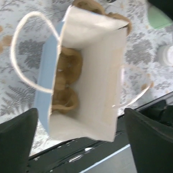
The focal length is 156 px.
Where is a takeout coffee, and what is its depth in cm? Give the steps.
Position in the image: (170, 55)
Edge pixels: (168, 45), (168, 66)
Size in the image = 66 − 45 = 21 px
Physical size ≈ 8.6 cm
Depth = focal length × physical size / size in the image = 156 × 8.6 / 21 = 63.9 cm
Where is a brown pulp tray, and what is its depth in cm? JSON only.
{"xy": [66, 81], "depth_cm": 48.2}
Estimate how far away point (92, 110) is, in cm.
37.2
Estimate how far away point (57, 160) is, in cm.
50.7
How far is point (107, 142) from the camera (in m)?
0.581
